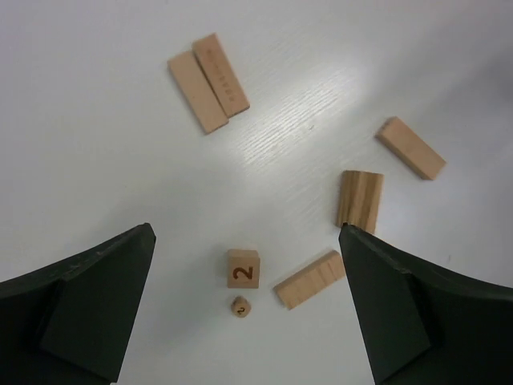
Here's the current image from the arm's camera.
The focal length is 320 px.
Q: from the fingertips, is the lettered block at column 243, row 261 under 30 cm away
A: yes
